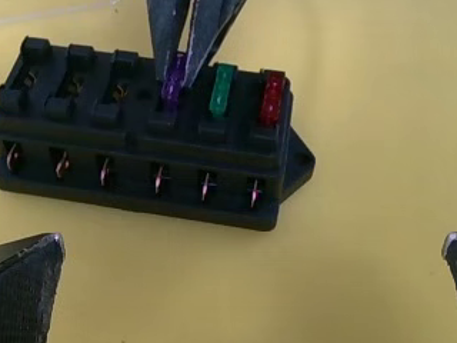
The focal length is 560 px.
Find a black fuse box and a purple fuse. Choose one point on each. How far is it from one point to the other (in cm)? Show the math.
Black fuse box: at (82, 126), depth ≈ 17.2 cm
Purple fuse: at (170, 93), depth ≈ 17.2 cm
Gap across the image ≈ 2.9 cm
Depth gap = 17.2 - 17.2 = 0.0 cm
Total distance = √(gap across the image² + depth gap²) = √(2.9² + 0.0²) = 2.9 cm
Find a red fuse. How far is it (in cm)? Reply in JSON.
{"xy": [269, 115], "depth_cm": 16.5}
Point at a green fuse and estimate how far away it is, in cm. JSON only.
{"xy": [224, 72], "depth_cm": 17.3}
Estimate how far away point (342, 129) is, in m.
0.20
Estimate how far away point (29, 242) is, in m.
0.10
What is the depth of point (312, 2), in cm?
24.8
